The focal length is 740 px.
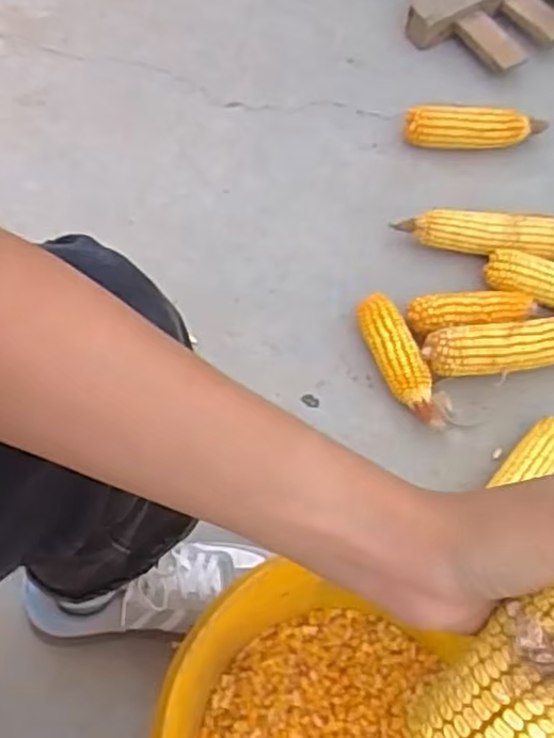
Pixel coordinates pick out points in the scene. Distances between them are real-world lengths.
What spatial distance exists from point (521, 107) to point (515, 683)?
86.9cm

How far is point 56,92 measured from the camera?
1.019 meters

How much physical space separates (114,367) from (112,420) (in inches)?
0.72

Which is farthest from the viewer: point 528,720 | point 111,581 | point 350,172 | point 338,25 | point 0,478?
point 338,25

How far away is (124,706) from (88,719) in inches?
1.40

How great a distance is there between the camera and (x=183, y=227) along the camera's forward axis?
2.998 ft

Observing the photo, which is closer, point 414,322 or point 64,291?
point 64,291

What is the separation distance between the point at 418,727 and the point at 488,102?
2.801ft

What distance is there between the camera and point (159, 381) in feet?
0.846

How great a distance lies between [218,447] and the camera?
258 millimetres

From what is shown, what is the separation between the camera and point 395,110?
3.233 feet

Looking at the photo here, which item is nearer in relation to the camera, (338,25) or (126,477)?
(126,477)

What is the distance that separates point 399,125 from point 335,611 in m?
0.633

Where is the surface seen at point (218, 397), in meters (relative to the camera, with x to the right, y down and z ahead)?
(-0.021, 0.010, 0.263)

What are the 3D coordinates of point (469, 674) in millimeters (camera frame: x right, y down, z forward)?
(68, 109, 261)

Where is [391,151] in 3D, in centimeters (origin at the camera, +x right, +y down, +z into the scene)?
(14.5, -27.7, 97.2)

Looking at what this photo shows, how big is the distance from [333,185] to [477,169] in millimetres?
180

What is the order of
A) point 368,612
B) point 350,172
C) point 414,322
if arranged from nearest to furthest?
point 368,612 < point 414,322 < point 350,172

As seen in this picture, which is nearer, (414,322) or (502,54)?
(414,322)

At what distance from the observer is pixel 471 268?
0.871m

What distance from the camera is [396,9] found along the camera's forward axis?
1.037 metres

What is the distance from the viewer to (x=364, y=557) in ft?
0.852

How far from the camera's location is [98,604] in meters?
0.623
